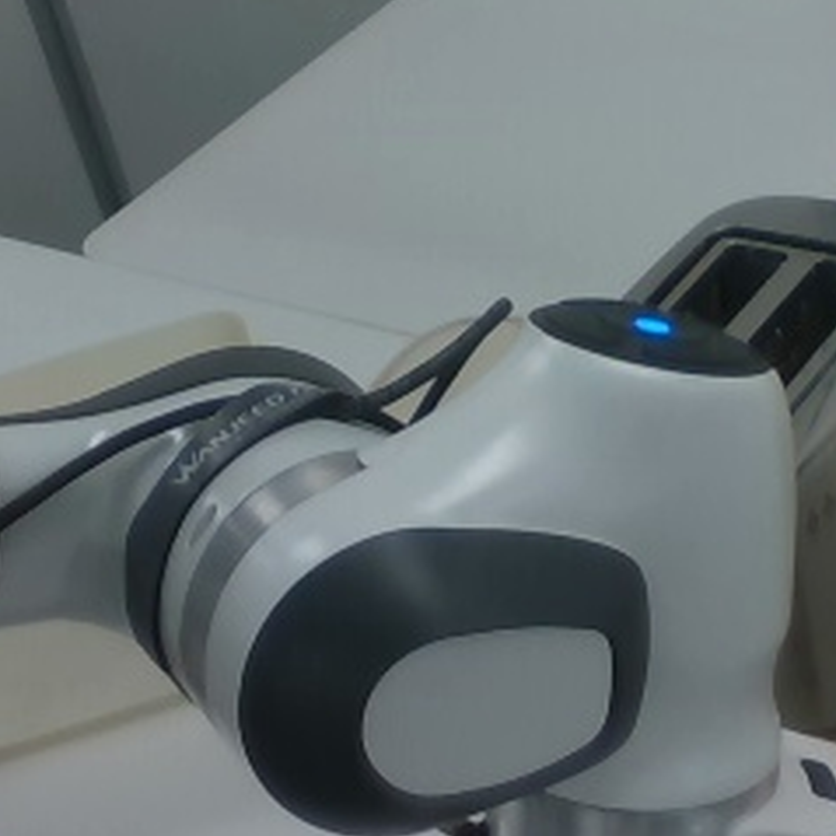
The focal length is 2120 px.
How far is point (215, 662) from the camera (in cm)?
55.0
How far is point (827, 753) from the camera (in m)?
0.66
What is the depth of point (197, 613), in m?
0.56
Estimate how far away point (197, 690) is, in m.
0.57
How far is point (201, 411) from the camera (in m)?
0.62
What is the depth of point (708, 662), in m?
0.58
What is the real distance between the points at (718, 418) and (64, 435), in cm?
19.0
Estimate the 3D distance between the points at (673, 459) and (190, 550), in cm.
13.2
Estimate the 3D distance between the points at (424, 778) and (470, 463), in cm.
8.1
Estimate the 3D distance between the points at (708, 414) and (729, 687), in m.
0.08
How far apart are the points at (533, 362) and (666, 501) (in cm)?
5.2
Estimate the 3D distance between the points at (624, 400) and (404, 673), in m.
0.09
